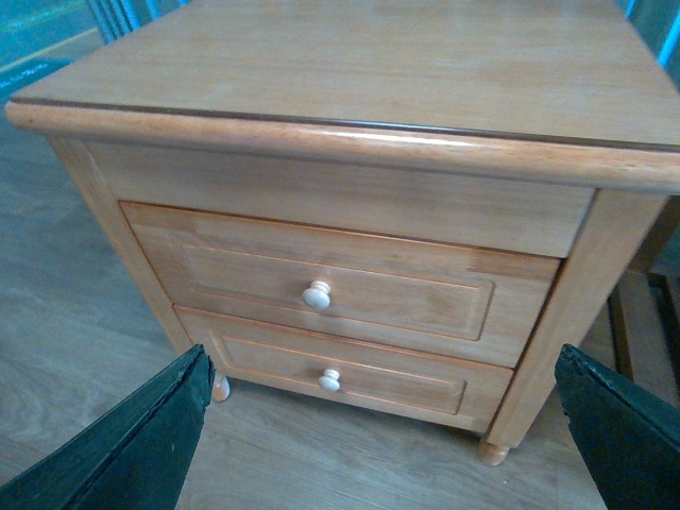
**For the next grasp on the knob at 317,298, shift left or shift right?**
I'd say left.

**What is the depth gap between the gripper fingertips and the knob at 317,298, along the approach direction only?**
It's 22.6 centimeters.

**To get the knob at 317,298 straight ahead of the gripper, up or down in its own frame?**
It's down in the gripper's frame.

